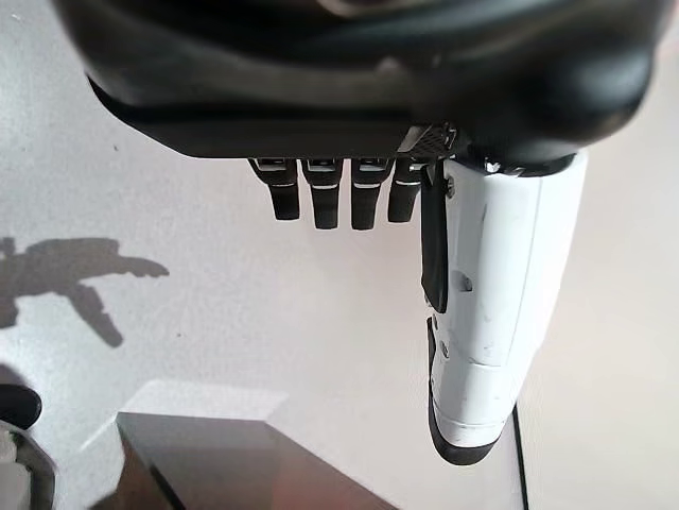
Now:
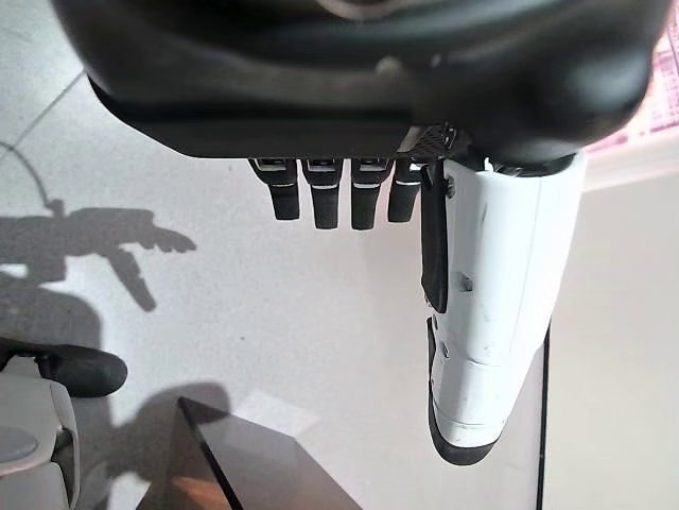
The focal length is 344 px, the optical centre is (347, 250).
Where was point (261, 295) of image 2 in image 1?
[193, 284]
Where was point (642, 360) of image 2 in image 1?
[582, 268]
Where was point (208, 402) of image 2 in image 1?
[154, 410]
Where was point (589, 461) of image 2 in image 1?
[552, 369]
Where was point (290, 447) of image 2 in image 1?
[261, 433]
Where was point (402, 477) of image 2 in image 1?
[386, 429]
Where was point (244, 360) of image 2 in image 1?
[189, 357]
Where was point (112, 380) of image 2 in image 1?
[27, 414]
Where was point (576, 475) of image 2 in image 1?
[543, 384]
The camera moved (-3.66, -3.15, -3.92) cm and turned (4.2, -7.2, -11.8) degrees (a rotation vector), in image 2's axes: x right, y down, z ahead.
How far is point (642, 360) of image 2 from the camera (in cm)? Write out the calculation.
Match in image 1: (582, 268)
Lens distortion: small
Without the rotation = (582, 268) rotated by (-4.2, 7.2, 11.8) degrees = (642, 355)
Shift in y = 355 - 360 = -5 px, too small to triangulate
Estimated depth: about 133.6 cm
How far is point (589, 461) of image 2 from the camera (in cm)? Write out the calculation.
Match in image 1: (552, 369)
Lens distortion: small
Without the rotation = (552, 369) rotated by (-4.2, 7.2, 11.8) degrees = (588, 459)
Shift in y = 459 - 461 = -2 px, too small to triangulate
Estimated depth: about 132.7 cm
